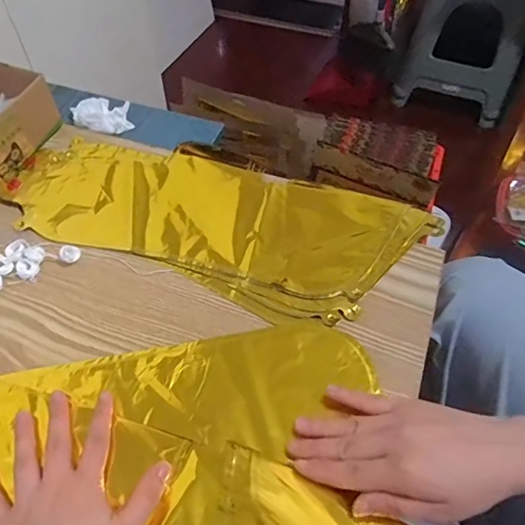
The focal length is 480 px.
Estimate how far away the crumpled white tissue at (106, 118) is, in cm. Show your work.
Endpoints: (72, 116), (134, 125)
Actual span ≈ 8.0 cm
Apparent span = √((134 − 72)² + (125 − 116)²) = 63 px
Depth = focal length × actual span / apparent span = 480 × 8.0 / 63 = 61.0 cm
